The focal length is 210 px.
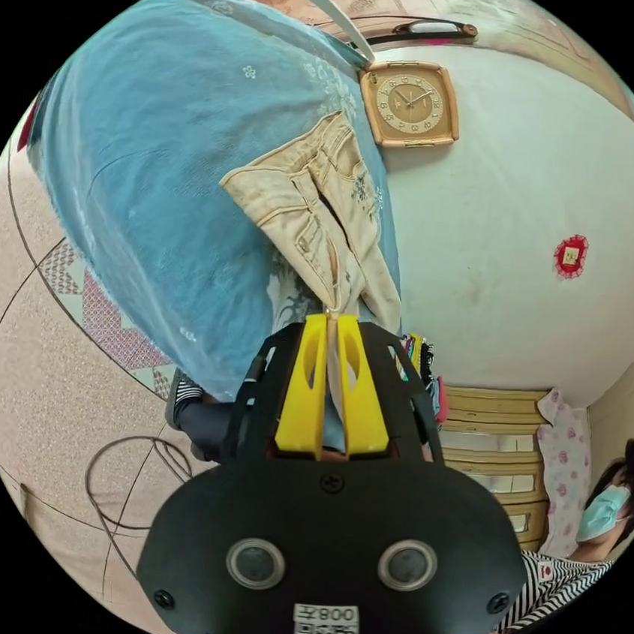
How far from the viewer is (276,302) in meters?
0.299

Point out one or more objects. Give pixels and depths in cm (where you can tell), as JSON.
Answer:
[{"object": "square clock", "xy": [409, 104]}, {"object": "white wall", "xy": [524, 205]}, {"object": "blue bed cover", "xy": [172, 182], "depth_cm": 14.8}, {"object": "yellow pants", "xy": [316, 212]}, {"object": "person", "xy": [607, 512]}, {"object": "small red ornament", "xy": [570, 256]}]

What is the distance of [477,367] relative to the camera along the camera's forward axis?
1.650 metres

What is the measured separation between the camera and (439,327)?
1533 mm

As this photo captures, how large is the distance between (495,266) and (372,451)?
1511 mm

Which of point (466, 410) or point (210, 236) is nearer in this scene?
point (210, 236)

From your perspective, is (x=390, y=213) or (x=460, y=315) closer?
(x=390, y=213)

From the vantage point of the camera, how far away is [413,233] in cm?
113.0

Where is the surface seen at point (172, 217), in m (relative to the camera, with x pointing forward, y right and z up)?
(0.160, -0.136, 0.093)

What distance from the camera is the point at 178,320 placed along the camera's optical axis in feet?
0.729

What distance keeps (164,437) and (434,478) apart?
1.013m

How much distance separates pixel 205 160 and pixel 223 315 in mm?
176

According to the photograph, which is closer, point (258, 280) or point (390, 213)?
point (258, 280)

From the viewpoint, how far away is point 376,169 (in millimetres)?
762

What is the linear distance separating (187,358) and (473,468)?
241.8 centimetres

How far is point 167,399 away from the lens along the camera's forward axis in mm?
695

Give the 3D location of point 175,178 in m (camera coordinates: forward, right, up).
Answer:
(0.150, -0.135, 0.130)

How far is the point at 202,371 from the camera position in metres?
0.299
